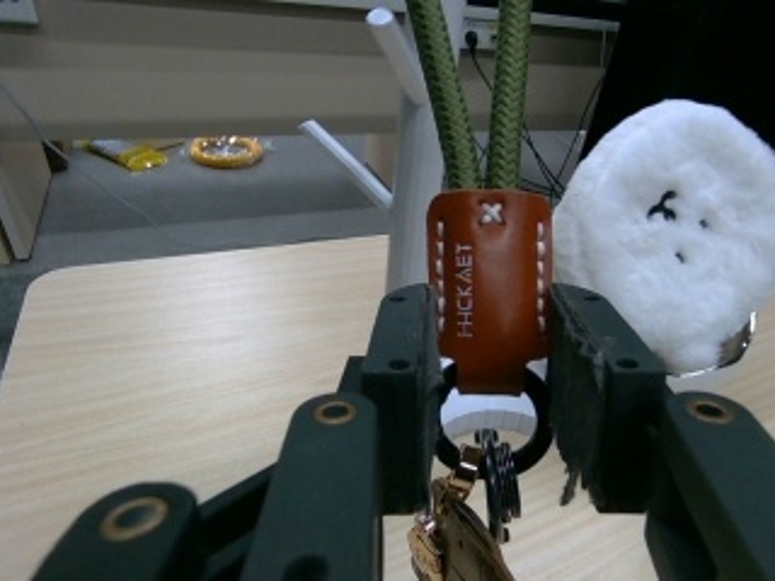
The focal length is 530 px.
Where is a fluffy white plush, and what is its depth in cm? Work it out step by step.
Location: (672, 231)
Endpoints: (588, 152), (767, 296)
Span in pixels = sqrt((767 - 588)^2 + (296 - 152)^2) = 230 px
Real span: about 13.0 cm
Depth = focal length * real span / span in pixels = 530 * 13.0 / 230 = 30.0 cm
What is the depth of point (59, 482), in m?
0.25
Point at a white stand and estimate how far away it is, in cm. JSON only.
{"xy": [412, 182], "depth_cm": 21.0}
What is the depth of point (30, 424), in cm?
27.1
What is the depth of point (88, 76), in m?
1.30
